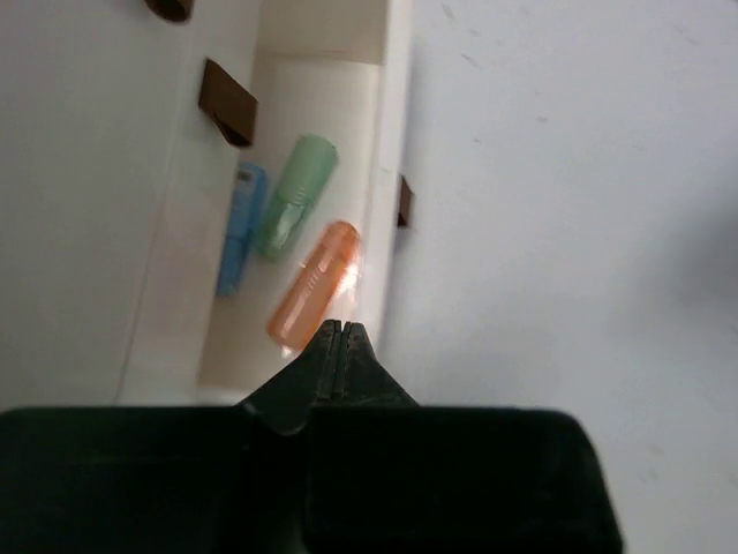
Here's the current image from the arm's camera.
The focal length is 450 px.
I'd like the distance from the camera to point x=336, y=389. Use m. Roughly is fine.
Point x=336, y=389 sits about 0.09 m away.
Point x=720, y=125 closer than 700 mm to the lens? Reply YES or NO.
YES
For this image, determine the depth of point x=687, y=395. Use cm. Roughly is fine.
Its depth is about 29 cm.
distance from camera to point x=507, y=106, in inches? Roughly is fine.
Somewhere near 13 in.
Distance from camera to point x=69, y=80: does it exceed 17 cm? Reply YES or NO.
NO
